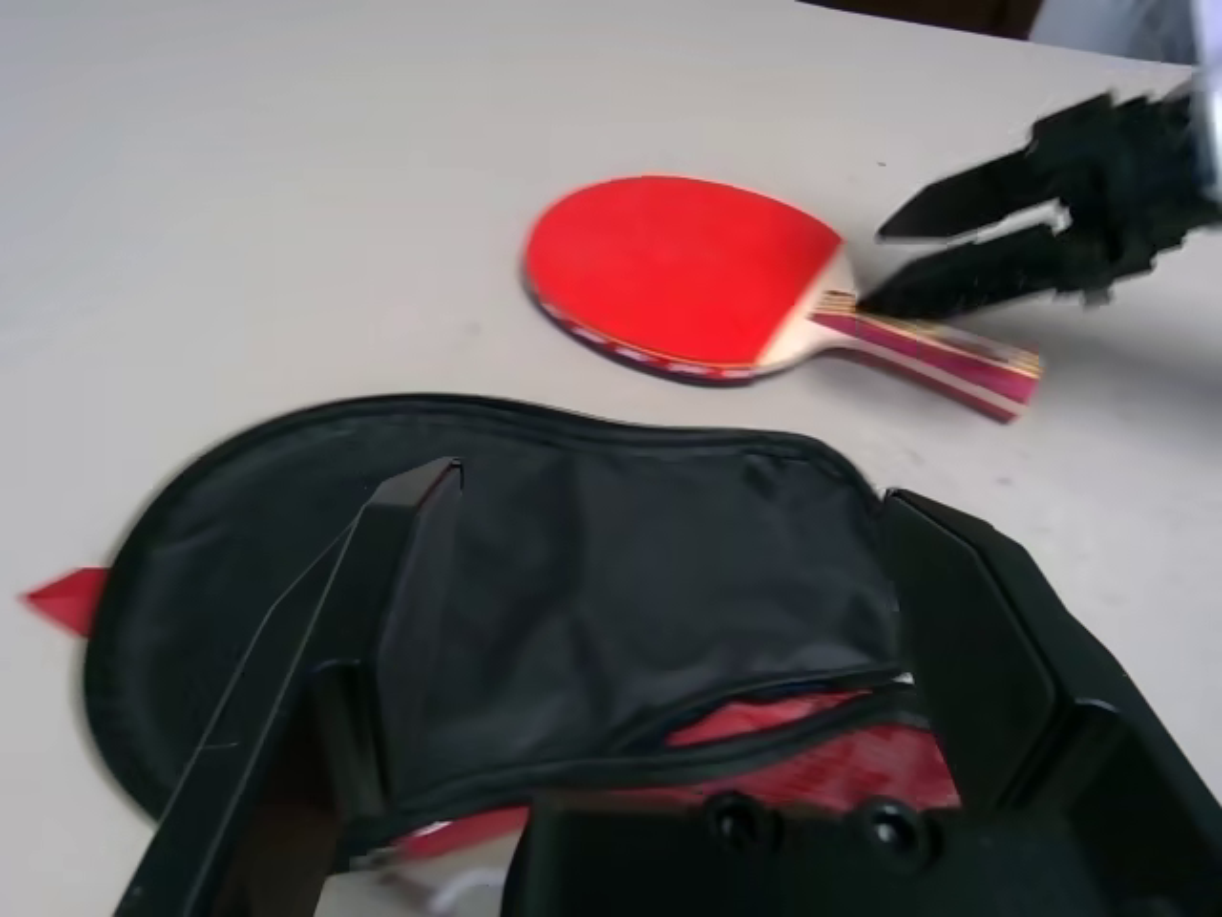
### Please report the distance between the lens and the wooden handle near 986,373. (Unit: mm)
Relative to the camera, the wooden handle near 986,373 sits at a depth of 325 mm.

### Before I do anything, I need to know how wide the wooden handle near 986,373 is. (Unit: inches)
The wooden handle near 986,373 is approximately 1.0 in in width.

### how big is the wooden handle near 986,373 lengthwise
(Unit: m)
Along its longest axis, the wooden handle near 986,373 measures 0.096 m.

